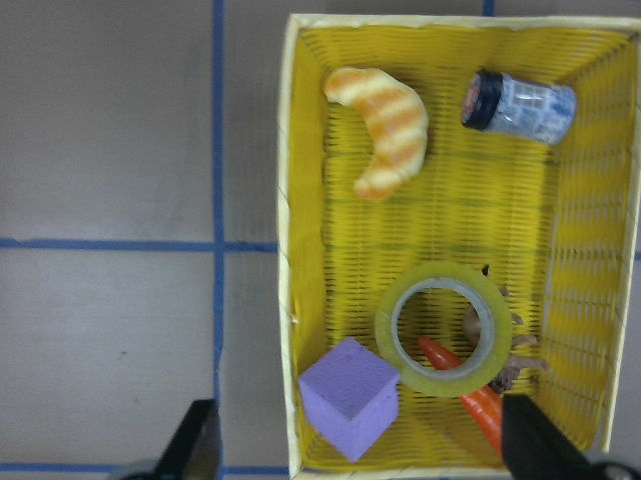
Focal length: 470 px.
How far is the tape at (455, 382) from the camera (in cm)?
37.9
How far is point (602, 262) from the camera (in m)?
0.39
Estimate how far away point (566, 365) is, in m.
0.43
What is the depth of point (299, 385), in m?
0.38
